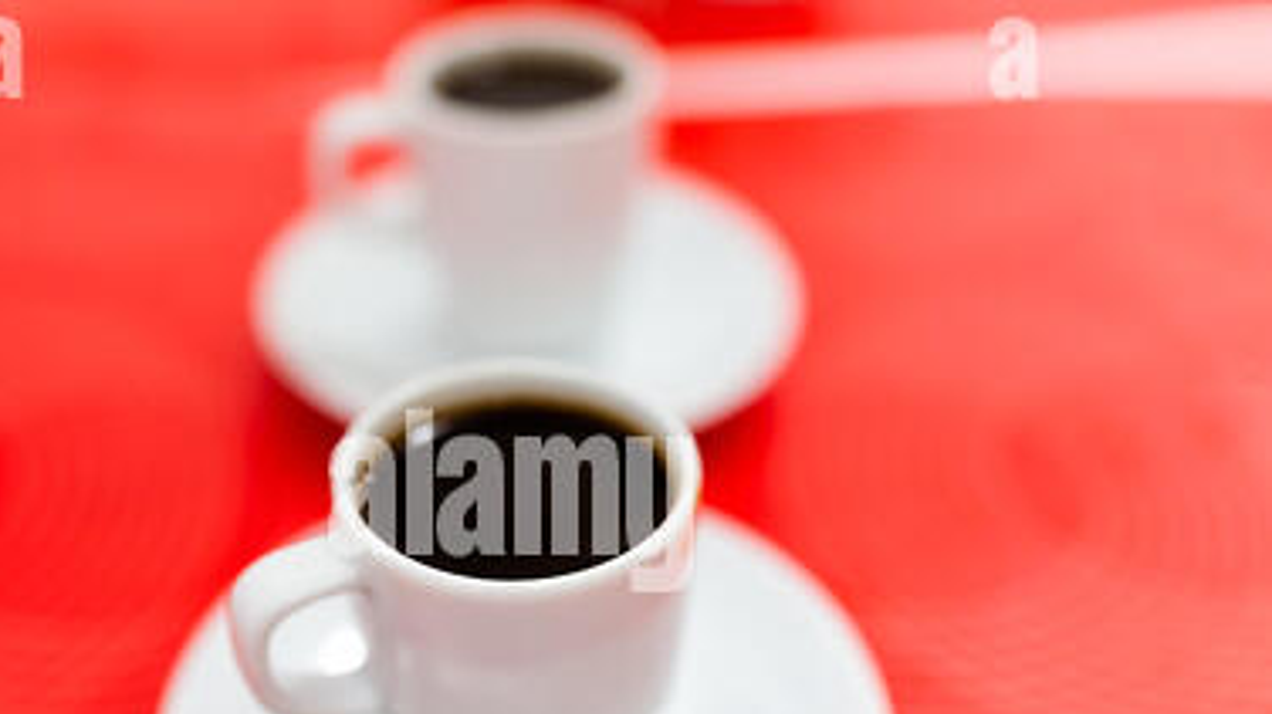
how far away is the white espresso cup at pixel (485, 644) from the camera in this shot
~42.1 centimeters

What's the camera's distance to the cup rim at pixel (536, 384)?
~45.7 centimeters

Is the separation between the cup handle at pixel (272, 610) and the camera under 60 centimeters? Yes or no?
Yes

